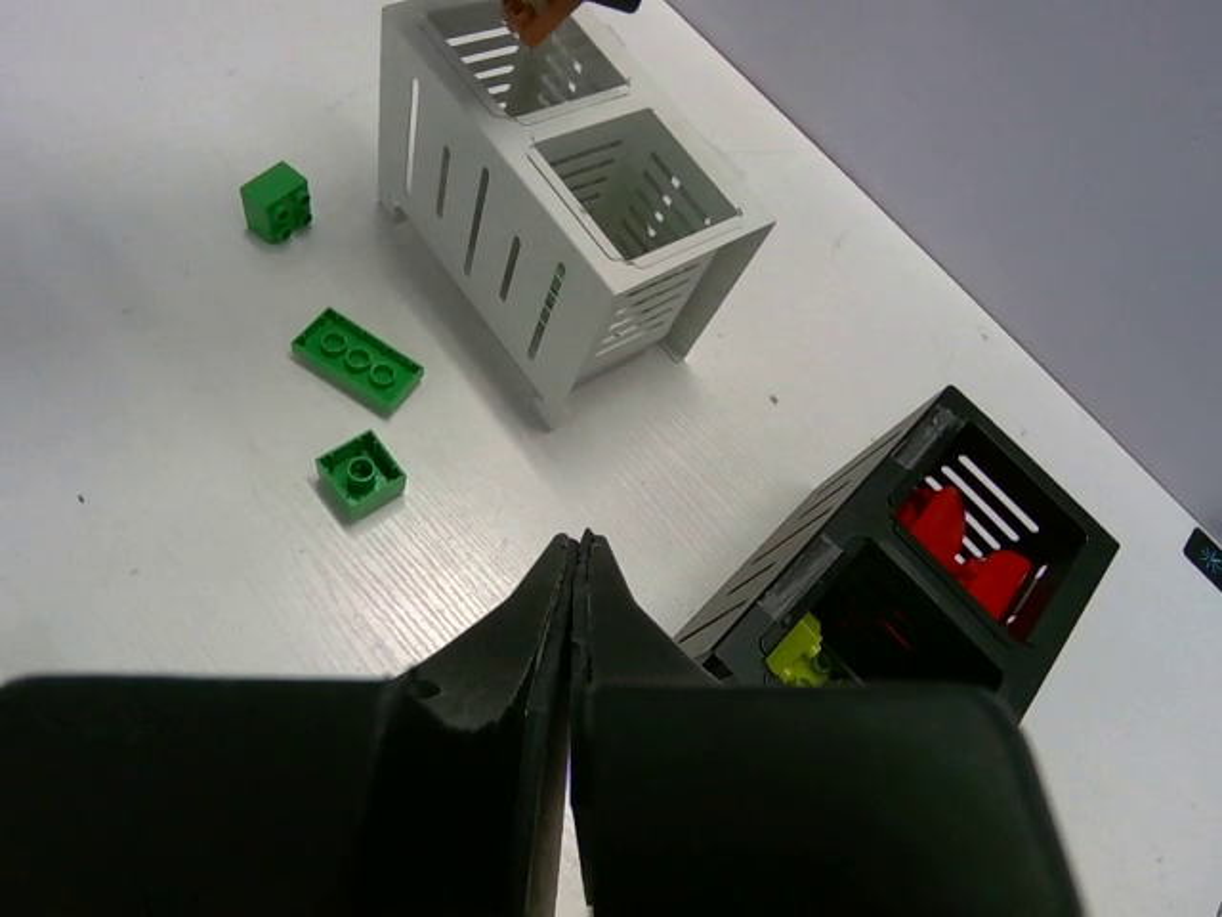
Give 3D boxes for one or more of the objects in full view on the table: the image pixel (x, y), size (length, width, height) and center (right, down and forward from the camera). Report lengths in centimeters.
- green toy brick: [359, 476], [3.6, 3.5, 2.3], [-12.7, 1.1, 37.8] cm
- green toy brick: [275, 203], [3.3, 2.5, 3.1], [-19.1, -14.3, 42.7] cm

